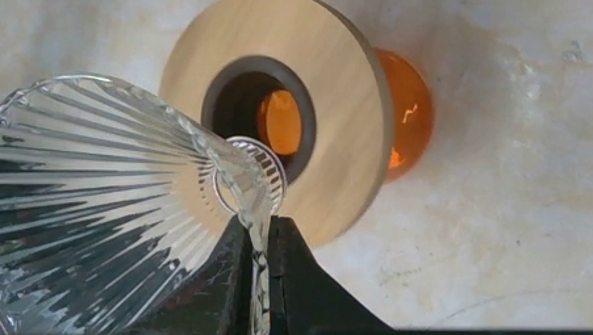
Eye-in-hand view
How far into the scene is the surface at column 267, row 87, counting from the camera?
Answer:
Estimated at 26.0 cm.
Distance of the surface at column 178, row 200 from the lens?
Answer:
Estimated at 19.2 cm.
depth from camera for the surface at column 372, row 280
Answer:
Its depth is about 39.2 cm.
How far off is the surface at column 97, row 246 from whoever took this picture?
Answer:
17.9 cm from the camera.
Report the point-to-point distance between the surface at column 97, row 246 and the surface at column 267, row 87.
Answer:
Just about 11.3 cm.
